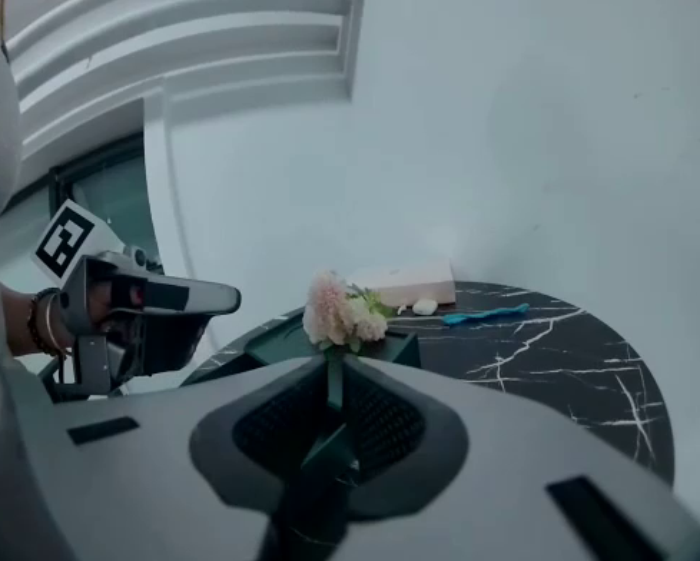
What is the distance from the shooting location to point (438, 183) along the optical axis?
24.43 inches

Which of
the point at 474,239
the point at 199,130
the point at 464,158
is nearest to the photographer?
the point at 464,158

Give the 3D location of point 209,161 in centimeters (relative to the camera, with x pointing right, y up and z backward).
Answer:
(-61.6, 51.2, -74.6)

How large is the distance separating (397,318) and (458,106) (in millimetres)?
576

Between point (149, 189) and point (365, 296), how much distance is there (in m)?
1.014

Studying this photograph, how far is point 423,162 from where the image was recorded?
2.115ft

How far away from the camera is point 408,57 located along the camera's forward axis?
0.484 metres

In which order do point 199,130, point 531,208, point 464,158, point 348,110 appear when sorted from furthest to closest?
1. point 348,110
2. point 199,130
3. point 464,158
4. point 531,208

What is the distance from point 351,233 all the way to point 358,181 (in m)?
0.267

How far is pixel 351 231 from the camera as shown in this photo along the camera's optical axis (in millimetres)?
1032

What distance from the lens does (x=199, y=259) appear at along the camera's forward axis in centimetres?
81.5

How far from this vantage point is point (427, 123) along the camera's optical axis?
1.834ft

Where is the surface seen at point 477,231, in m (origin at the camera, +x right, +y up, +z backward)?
(0.358, 0.129, -0.551)

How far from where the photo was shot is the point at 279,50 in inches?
28.18

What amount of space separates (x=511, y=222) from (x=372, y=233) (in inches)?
24.73

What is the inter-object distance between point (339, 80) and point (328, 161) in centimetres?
49.4

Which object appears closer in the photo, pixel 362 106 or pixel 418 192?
pixel 418 192

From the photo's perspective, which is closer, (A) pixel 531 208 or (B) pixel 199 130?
(A) pixel 531 208

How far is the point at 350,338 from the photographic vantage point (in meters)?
0.307

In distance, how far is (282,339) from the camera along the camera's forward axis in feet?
1.171

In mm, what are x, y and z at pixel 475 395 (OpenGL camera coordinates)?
(47, -44, -73)

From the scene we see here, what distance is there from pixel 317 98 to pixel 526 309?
1.197 meters

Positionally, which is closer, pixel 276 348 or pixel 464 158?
pixel 276 348
